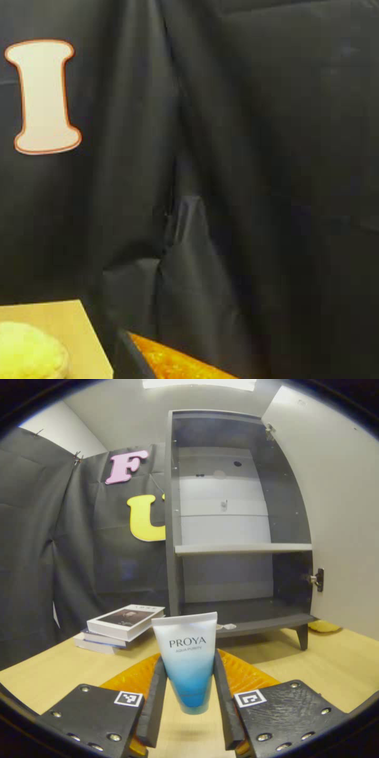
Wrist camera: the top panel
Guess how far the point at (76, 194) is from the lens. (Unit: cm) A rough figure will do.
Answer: It's roughly 95cm from the lens.
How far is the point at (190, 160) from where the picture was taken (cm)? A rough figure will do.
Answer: 103cm, roughly.
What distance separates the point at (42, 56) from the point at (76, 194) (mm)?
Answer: It's about 393mm.
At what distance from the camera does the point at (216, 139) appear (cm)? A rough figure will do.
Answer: 89cm, roughly.
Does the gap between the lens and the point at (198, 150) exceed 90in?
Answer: no
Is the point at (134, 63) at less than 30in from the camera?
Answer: no
